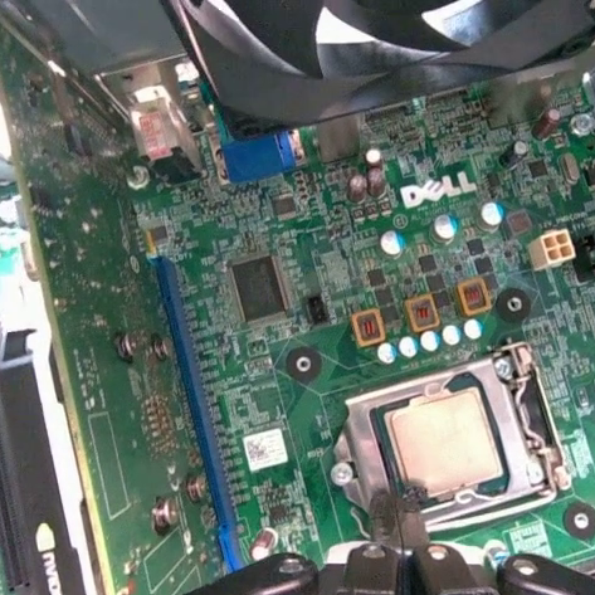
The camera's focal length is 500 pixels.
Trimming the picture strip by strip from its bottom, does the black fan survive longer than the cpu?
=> Yes.
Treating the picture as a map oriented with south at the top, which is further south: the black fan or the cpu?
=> The black fan.
